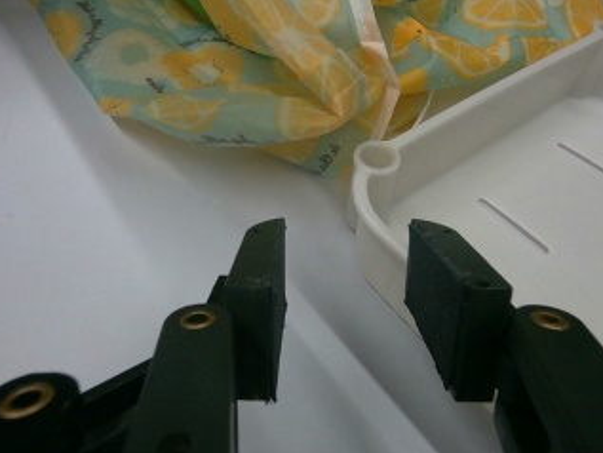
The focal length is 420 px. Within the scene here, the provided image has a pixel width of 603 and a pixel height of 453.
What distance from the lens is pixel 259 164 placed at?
20.3cm

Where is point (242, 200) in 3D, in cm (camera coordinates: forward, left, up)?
(19.0, 2.7, 1.2)

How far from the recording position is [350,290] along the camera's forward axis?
160 millimetres

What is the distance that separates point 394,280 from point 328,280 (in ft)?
0.128

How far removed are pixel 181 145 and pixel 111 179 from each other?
0.124 ft

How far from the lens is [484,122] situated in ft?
0.610

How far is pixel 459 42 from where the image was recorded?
7.93 inches

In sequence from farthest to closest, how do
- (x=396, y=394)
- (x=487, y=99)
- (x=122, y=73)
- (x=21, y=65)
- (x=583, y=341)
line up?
(x=21, y=65), (x=122, y=73), (x=487, y=99), (x=396, y=394), (x=583, y=341)

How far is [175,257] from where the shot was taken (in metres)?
0.170

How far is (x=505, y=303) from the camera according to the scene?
71 millimetres

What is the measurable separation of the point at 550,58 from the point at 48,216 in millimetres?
243

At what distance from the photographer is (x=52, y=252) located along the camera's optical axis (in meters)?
0.172

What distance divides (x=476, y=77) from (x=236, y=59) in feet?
0.385

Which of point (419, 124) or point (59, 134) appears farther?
point (59, 134)

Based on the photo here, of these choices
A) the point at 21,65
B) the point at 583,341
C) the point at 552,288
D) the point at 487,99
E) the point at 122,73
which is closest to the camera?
the point at 583,341

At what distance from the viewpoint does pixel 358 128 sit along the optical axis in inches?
6.83

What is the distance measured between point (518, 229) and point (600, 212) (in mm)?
41

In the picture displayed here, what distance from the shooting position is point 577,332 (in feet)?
0.216

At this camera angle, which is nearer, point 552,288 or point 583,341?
point 583,341

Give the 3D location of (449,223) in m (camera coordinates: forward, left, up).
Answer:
(0.176, -0.064, 0.001)

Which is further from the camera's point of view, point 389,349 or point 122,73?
point 122,73

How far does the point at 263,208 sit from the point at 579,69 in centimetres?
18.1

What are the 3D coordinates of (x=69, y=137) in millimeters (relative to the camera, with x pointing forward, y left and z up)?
(216, 120, 46)
